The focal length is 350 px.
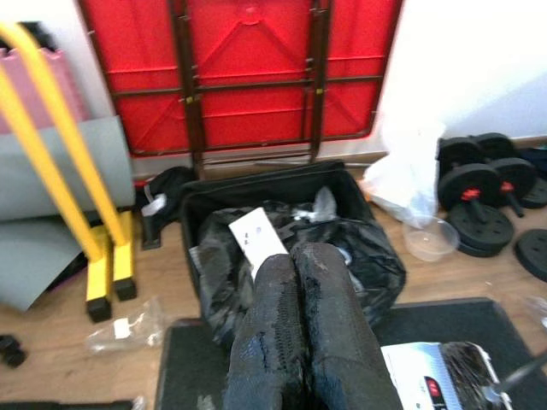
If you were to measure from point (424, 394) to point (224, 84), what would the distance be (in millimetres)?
978

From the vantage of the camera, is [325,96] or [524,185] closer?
[325,96]

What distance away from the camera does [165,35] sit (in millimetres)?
928

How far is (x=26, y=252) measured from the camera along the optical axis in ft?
3.039

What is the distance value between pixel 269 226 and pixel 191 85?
454 millimetres

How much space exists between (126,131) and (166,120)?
131 millimetres

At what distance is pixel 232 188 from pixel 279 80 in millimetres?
381

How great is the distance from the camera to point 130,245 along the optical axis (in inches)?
42.47

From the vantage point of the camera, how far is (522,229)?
1215 mm

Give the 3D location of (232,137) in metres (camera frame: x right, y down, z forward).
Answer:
(-0.153, -0.230, 1.165)

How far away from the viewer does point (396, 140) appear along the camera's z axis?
121.4cm

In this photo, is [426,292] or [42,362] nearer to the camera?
[42,362]

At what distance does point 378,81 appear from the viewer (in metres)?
1.129

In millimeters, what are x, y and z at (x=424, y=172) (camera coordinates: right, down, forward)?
(486, -112, 1154)

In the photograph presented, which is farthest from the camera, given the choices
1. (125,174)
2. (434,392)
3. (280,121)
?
(280,121)

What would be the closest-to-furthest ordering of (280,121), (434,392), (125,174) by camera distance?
1. (434,392)
2. (125,174)
3. (280,121)

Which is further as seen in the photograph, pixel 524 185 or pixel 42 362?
pixel 524 185

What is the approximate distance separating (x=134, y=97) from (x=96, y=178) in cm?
27.9

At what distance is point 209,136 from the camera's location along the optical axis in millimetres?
1147

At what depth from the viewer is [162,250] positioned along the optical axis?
3.738 ft

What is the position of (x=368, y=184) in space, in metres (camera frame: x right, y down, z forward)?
(0.326, -0.078, 1.246)

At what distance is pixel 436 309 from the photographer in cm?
98.0

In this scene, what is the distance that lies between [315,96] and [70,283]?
3.052 feet
